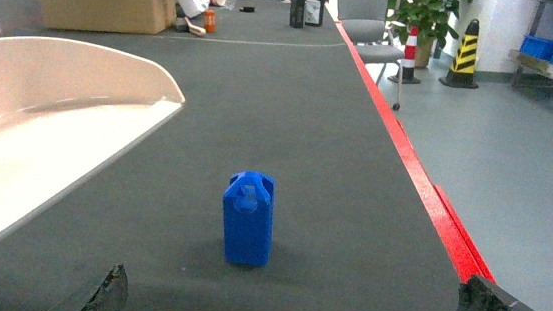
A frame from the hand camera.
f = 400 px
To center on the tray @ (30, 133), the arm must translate left.
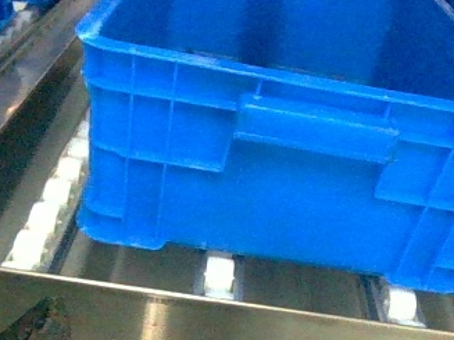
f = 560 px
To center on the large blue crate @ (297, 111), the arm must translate right.
